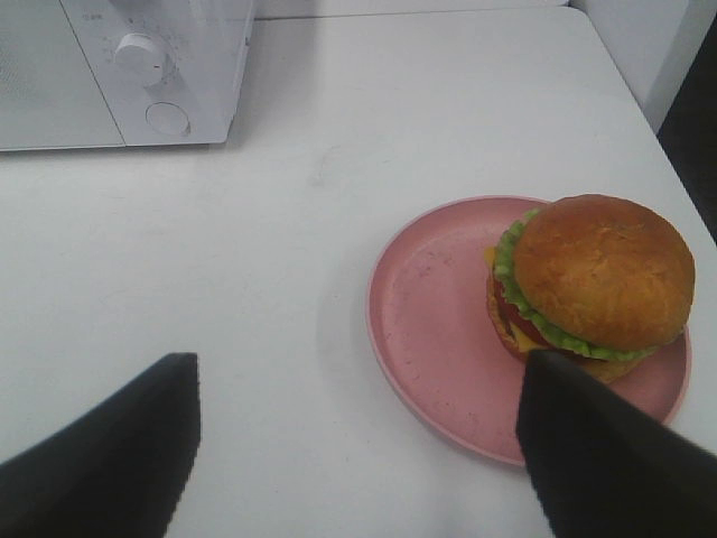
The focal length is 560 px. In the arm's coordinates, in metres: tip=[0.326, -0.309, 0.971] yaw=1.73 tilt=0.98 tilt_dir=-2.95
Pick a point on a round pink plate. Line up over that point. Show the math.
Round pink plate: at (433, 325)
Going straight down, the gripper lands: below the picture
Gap right in the picture ≈ 0.049 m
Gap up in the picture ≈ 0.137 m
Picture right, in the arm's axes = (cos(yaw), sin(yaw)) = (cos(1.73), sin(1.73)) = (-0.159, 0.987)
Picture up, in the arm's axes = (-sin(yaw), cos(yaw)) = (-0.987, -0.159)
Move = gap right · picture right + gap up · picture up = 0.049 · (-0.159, 0.987) + 0.137 · (-0.987, -0.159) = (-0.143, 0.027) m
Target = tip + move = (0.326, -0.309) + (-0.143, 0.027) = (0.183, -0.282) m
Distance to move = √((-0.143)² + 0.027²) = 0.146 m
Lined up already (within 0.02 m)? 0.146 ≥ 0.02, so no
